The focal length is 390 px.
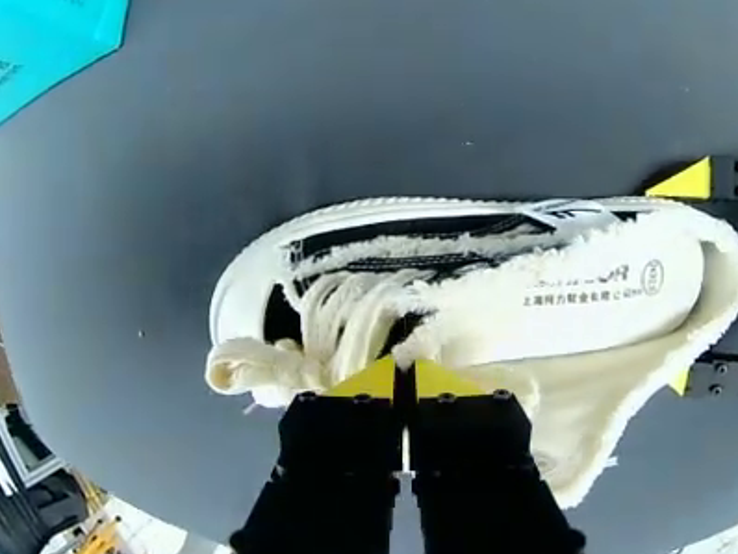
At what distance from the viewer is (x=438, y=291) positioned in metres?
0.13

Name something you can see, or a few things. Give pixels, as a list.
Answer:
- shoe tongue (447, 321)

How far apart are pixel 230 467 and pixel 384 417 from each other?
0.805 feet

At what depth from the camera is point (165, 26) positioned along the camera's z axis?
21.3cm

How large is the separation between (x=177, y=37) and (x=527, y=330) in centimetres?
27.9

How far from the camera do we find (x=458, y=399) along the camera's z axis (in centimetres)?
9.0

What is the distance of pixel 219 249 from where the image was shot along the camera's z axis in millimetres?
229

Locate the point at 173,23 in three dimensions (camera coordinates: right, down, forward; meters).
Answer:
(-0.147, -0.172, 0.211)

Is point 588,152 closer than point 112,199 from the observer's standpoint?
Yes

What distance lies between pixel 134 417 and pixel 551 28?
42.3 centimetres

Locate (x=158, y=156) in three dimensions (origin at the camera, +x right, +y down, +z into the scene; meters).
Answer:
(-0.146, -0.076, 0.231)

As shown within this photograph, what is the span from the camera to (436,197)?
18.9cm

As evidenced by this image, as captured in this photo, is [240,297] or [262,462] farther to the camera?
[262,462]

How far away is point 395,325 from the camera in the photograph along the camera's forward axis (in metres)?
0.13

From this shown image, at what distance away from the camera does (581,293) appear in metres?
0.14

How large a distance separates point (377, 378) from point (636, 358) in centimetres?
11.2

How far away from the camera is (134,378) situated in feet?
0.92

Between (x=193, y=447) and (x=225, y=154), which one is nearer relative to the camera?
(x=225, y=154)
